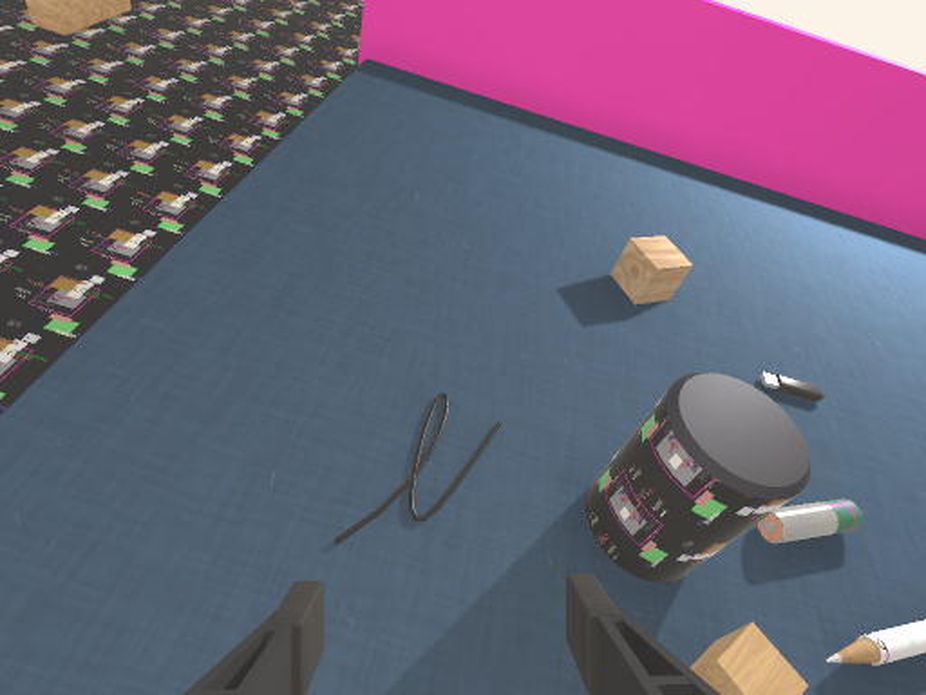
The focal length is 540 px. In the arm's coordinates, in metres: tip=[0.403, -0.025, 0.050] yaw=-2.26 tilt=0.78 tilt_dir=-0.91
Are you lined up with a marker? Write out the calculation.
Marker: pixel (885, 645)
Spot straight below the gripper: below the image
Offset right in the image ≈ 0.282 m
Offset up in the image ≈ 0.033 m
Image right, in the arm's axes = (cos(yaw), sin(yaw)) = (cos(-2.26), sin(-2.26)) = (-0.636, -0.772)
Image up, in the arm's axes = (-sin(yaw), cos(yaw)) = (0.772, -0.636)
Move = offset right × image right + offset up × image up = 0.282 × (-0.636, -0.772) + 0.033 × (0.772, -0.636) = (-0.154, -0.239) m
Goal = tip + move = (0.403, -0.025) + (-0.154, -0.239) = (0.249, -0.264) m
Length of the move = √((-0.154)² + (-0.239)²) = 0.284 m
Lined up (within 0.02 m)? 0.284 ≥ 0.02, so no
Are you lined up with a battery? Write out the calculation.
Battery: pixel (811, 520)
Spot straight below the gripper: below the image
Offset right in the image ≈ 0.268 m
Offset up in the image ≈ 0.104 m
Image right, in the arm's axes = (cos(yaw), sin(yaw)) = (cos(-2.26), sin(-2.26)) = (-0.636, -0.772)
Image up, in the arm's axes = (-sin(yaw), cos(yaw)) = (0.772, -0.636)
Move = offset right × image right + offset up × image up = 0.268 × (-0.636, -0.772) + 0.104 × (0.772, -0.636) = (-0.090, -0.273) m
Goal = tip + move = (0.403, -0.025) + (-0.090, -0.273) = (0.313, -0.298) m
Length of the move = √((-0.090)² + (-0.273)²) = 0.287 m
Lined up (within 0.02 m)? 0.287 ≥ 0.02, so no
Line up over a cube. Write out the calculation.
Cube: pixel (747, 666)
Spot straight below the gripper: below the image
Offset right in the image ≈ 0.173 m
Offset up in the image ≈ 0.015 m
Image right, in the arm's axes = (cos(yaw), sin(yaw)) = (cos(-2.26), sin(-2.26)) = (-0.636, -0.772)
Image up, in the arm's axes = (-sin(yaw), cos(yaw)) = (0.772, -0.636)
Move = offset right × image right + offset up × image up = 0.173 × (-0.636, -0.772) + 0.015 × (0.772, -0.636) = (-0.098, -0.143) m
Goal = tip + move = (0.403, -0.025) + (-0.098, -0.143) = (0.305, -0.168) m
Length of the move = √((-0.098)² + (-0.143)²) = 0.173 m
Lined up already (within 0.02 m)? 0.173 ≥ 0.02, so no
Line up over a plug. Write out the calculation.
Plug: pixel (793, 388)
Spot straight below the gripper: below the image
Offset right in the image ≈ 0.329 m
Offset up in the image ≈ 0.232 m
Image right, in the arm's axes = (cos(yaw), sin(yaw)) = (cos(-2.26), sin(-2.26)) = (-0.636, -0.772)
Image up, in the arm's axes = (-sin(yaw), cos(yaw)) = (0.772, -0.636)
Move = offset right × image right + offset up × image up = 0.329 × (-0.636, -0.772) + 0.232 × (0.772, -0.636) = (-0.030, -0.402) m
Goal = tip + move = (0.403, -0.025) + (-0.030, -0.402) = (0.373, -0.427) m
Length of the move = √((-0.030)² + (-0.402)²) = 0.403 m
Lined up already (within 0.02 m)? 0.403 ≥ 0.02, so no
